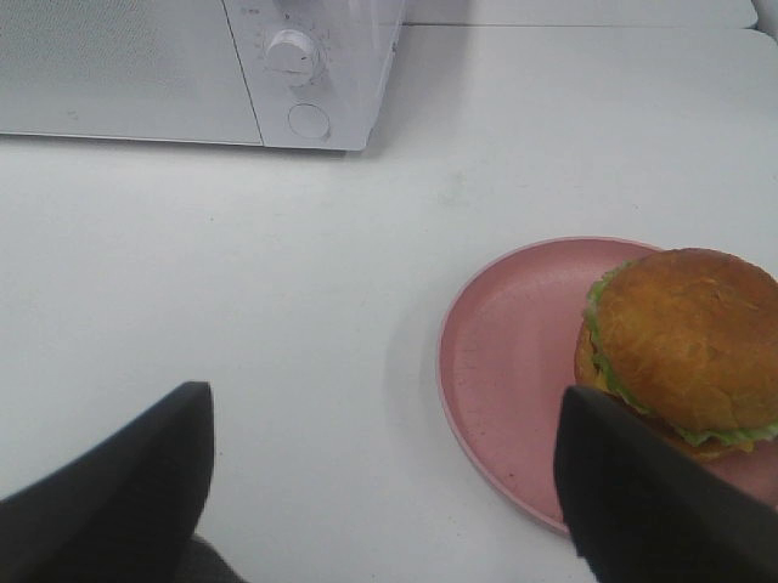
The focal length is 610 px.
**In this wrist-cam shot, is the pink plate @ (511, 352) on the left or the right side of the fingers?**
Right

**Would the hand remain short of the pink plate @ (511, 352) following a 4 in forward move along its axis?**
Yes

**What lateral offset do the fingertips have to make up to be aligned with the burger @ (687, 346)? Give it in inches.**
Right by 6 in

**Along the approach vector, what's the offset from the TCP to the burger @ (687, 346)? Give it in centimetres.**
15 cm

